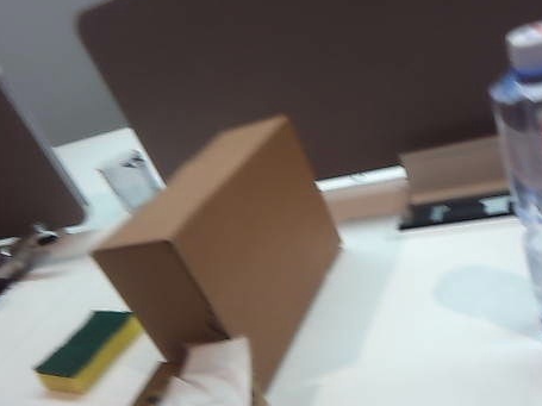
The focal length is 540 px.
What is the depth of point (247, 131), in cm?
59.0
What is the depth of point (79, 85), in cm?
273.8
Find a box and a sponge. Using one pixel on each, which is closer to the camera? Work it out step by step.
Box: pixel (228, 255), depth ~ 46.5 cm
Sponge: pixel (85, 356), depth ~ 60.7 cm
Compare the depths: 46.5 < 60.7
Closer to the camera: box
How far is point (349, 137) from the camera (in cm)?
74.5
